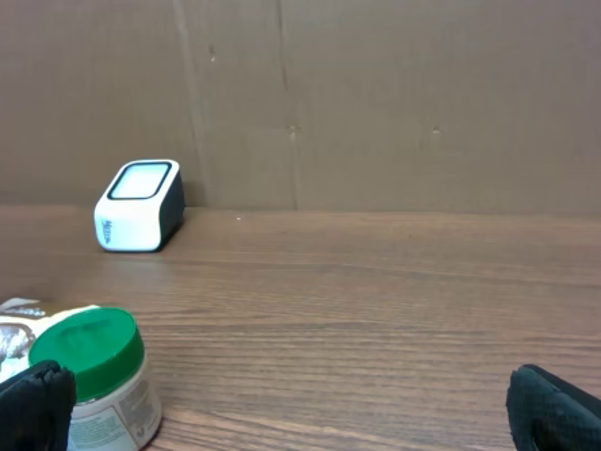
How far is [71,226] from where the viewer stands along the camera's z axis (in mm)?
667

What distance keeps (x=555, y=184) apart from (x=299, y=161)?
0.337 metres

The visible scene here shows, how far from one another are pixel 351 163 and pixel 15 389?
0.560 metres

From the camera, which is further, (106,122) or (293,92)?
(106,122)

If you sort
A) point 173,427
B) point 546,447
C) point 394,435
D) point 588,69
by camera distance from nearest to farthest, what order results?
1. point 546,447
2. point 394,435
3. point 173,427
4. point 588,69

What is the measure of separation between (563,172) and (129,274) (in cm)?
55.1

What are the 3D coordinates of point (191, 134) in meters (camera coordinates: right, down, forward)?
(-0.163, -0.135, 0.654)

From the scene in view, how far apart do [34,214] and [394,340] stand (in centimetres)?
64.2

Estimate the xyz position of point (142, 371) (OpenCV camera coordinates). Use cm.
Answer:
(-10.1, 9.4, 28.1)

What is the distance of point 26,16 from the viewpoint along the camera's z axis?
2.104ft

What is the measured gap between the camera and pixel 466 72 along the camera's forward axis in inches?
20.76

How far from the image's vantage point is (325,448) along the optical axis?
0.952 ft

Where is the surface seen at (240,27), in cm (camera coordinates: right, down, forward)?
(-7.8, -25.7, 56.8)

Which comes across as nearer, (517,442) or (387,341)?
(517,442)

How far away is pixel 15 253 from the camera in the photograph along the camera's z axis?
593 millimetres

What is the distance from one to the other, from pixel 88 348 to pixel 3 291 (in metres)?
0.317

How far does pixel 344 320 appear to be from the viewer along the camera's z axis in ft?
1.348

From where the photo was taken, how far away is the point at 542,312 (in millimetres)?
400

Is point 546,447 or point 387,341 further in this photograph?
point 387,341

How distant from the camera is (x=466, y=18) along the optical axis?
502mm

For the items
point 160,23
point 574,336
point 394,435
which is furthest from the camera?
point 160,23

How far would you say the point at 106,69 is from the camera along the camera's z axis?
644mm

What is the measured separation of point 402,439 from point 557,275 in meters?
0.269
